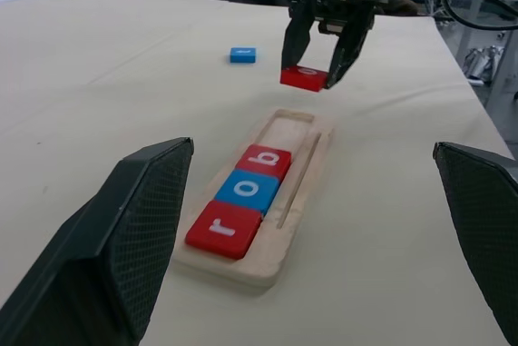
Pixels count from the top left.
Prompt: Tell me how wide the red block at (226, 227) is.
Response: 33 mm

Prompt: What's the distance to the wooden tray at (302, 134) from the camera position?
Response: 295 mm

Prompt: What's the distance to the red block at (226, 227) from the camera position?
Response: 187 mm

